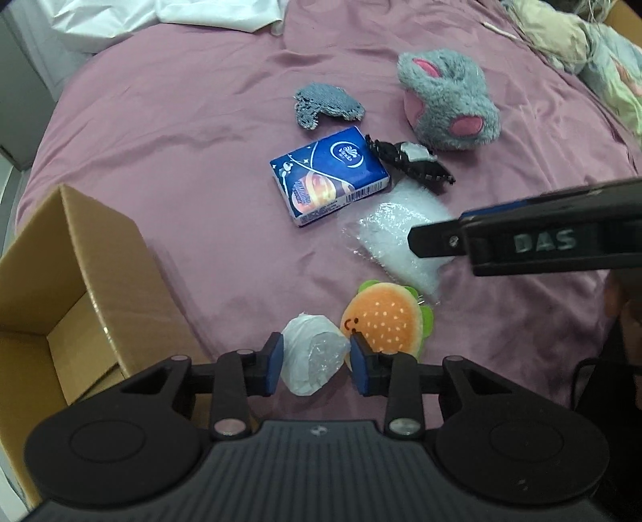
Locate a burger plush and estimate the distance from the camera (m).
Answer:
[385, 320], 0.160 m

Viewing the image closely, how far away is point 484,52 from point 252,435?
1.616 ft

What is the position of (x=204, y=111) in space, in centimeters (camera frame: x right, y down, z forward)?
(-10.9, -14.9, 24.3)

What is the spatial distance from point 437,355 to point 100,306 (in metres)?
0.184

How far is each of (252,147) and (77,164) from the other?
209mm

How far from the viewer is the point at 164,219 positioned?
0.210m

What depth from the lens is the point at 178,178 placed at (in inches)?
8.67

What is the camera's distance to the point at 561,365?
0.532ft

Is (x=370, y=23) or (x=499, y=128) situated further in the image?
(x=370, y=23)

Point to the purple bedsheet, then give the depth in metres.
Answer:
[181,161], 0.225 metres

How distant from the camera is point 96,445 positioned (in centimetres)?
4.2

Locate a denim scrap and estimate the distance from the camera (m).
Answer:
(325, 105), 0.214 m

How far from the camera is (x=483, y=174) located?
208mm

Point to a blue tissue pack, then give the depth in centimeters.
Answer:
[329, 181], 19.2 centimeters

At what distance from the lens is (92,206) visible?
0.433 ft

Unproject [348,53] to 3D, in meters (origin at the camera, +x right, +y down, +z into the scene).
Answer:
(0.035, -0.240, 0.271)

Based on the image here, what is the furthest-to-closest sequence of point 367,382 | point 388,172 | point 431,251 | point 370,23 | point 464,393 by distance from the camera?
1. point 370,23
2. point 388,172
3. point 431,251
4. point 367,382
5. point 464,393

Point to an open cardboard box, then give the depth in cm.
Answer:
(61,282), 15.9 cm

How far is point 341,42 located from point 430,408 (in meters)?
0.374

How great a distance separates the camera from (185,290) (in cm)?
19.4

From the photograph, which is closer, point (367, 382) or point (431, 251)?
point (367, 382)

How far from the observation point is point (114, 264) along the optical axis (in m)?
0.125
